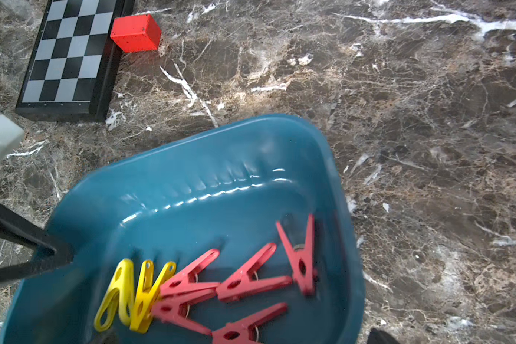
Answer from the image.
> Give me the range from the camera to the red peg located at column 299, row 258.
Estimated at 196 millimeters.
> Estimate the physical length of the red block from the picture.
Roughly 67 millimeters at its longest.
